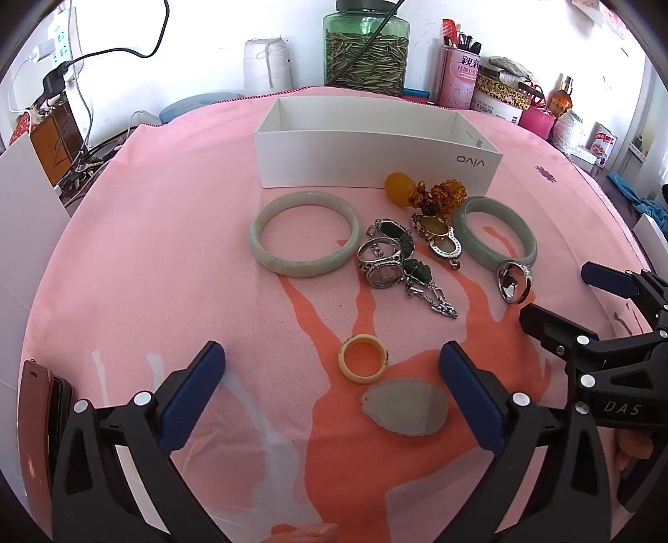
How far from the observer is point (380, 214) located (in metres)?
0.17

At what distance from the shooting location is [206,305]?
0.13 meters

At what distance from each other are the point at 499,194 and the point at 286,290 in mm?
204

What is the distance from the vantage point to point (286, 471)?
0.263 ft

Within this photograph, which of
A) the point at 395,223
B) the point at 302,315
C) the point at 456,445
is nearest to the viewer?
the point at 456,445

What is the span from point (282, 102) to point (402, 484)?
0.29 metres

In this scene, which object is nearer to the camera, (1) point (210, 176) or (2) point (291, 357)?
(2) point (291, 357)

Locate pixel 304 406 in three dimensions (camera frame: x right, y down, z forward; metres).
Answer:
(-0.012, 0.057, 0.098)

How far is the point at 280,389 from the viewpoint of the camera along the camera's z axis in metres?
0.10

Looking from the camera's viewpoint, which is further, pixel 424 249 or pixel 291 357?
pixel 424 249

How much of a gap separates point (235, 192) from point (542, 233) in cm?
25.9

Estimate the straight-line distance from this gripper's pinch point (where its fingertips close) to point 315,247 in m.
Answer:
0.06

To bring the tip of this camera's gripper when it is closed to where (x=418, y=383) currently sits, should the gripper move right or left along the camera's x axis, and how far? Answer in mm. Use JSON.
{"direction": "right", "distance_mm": 37}

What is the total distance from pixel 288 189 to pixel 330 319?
0.11 metres

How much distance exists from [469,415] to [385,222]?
114mm

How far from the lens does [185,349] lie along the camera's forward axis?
0.11 m

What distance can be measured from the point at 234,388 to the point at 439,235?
0.14 m

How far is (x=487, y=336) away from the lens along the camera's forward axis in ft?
0.38

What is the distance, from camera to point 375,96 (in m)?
0.26

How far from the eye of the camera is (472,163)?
159mm

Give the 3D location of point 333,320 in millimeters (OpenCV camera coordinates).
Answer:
(1, 23, 123)

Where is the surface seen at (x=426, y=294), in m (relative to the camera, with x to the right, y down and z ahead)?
(0.051, 0.011, 0.131)

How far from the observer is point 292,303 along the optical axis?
0.13 metres

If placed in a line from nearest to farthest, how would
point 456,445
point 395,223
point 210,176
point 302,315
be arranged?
point 456,445 → point 302,315 → point 395,223 → point 210,176

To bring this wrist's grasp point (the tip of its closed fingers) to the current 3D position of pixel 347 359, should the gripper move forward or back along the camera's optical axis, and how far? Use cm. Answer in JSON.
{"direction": "back", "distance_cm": 1.8}

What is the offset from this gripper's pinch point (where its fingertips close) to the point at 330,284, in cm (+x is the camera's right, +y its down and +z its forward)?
(-0.2, -3.1, 0.6)

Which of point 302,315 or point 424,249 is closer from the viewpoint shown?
point 302,315
